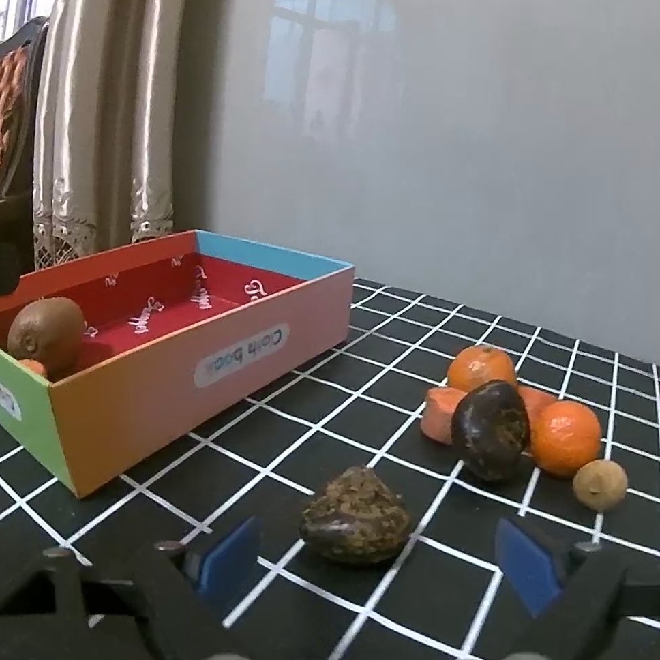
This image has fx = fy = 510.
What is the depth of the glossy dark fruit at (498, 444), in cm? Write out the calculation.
Real size ≈ 4.7 cm
Edges: (472, 391), (515, 477)
Size in pixels = √((515 - 472)² + (477 - 391)²) = 96 px
Distance from the camera = focal length × real size / size in pixels = 510 × 4.7 / 96 = 25.0 cm
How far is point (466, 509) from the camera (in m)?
0.227
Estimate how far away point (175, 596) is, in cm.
7.2
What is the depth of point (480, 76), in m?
0.419
